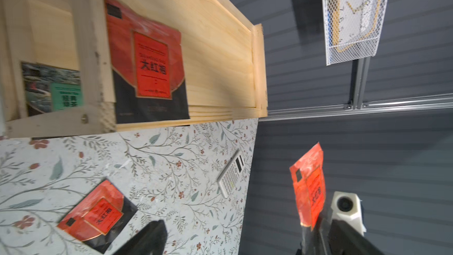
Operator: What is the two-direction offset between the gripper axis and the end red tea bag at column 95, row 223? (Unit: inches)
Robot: 9.7 inches to the left, 6.6 inches down
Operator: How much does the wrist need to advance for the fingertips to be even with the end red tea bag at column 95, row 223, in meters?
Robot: 0.128 meters
